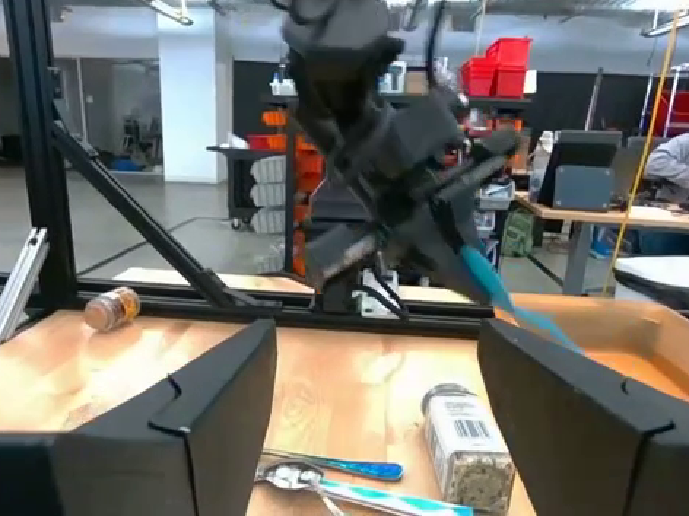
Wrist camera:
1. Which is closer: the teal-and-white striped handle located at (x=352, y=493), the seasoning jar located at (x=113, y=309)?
the teal-and-white striped handle
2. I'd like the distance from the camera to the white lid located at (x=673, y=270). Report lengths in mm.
approximately 1808 mm
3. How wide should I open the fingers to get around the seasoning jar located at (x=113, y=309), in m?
approximately 0.04 m
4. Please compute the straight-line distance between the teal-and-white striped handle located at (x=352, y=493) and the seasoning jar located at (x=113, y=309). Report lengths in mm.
approximately 368 mm
